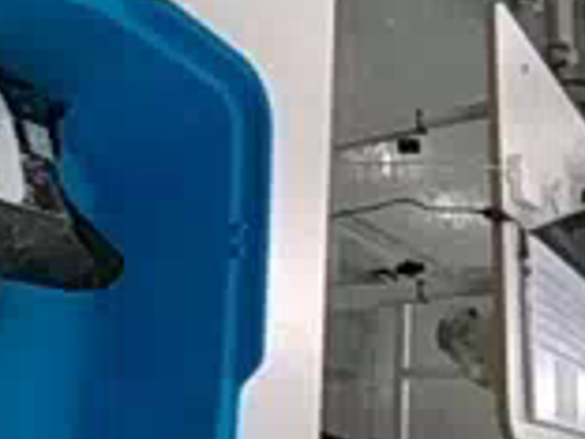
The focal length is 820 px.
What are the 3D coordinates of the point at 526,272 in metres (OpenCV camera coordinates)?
(0.295, 0.067, 1.071)

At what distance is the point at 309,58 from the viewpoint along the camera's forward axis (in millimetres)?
531

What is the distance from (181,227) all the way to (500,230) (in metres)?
0.786

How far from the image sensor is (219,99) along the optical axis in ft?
1.045

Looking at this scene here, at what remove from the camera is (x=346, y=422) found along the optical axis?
2.138 m

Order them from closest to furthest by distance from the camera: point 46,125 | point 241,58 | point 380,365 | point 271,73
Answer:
point 46,125, point 241,58, point 271,73, point 380,365

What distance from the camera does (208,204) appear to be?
318mm

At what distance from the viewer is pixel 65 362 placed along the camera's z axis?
32.0 cm

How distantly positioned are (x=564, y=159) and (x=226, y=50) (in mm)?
1148

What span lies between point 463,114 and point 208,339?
98.4 cm

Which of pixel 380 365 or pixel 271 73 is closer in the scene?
pixel 271 73

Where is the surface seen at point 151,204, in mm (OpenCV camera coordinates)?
(-58, -6, 330)

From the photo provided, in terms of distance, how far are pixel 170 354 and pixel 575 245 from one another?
98.5 cm

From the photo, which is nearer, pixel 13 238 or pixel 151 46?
pixel 13 238

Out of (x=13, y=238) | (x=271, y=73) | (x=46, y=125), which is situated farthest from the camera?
(x=271, y=73)

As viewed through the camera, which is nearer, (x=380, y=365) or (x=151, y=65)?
(x=151, y=65)

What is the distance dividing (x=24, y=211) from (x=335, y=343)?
1.925 metres

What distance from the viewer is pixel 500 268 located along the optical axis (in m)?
1.040

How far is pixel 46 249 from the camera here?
0.821 ft

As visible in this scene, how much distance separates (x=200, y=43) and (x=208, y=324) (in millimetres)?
104

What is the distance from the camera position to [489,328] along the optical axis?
1.473m

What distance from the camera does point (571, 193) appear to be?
1.386 meters

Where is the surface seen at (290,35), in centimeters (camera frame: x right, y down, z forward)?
(-0.2, -11.5, 51.2)
